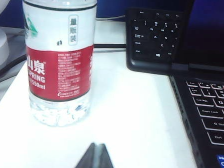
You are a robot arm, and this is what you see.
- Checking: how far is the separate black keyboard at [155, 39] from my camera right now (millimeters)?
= 386
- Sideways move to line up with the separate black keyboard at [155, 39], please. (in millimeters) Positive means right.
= +68
